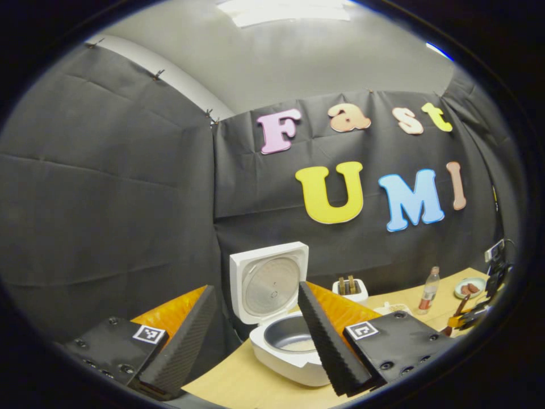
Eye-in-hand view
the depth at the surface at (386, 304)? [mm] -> 589 mm
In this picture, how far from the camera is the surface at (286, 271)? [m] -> 0.505 m
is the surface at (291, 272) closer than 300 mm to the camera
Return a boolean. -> False
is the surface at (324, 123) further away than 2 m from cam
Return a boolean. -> False
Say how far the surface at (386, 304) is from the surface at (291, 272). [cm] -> 55.9 cm
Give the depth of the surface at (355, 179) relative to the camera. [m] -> 0.866 m
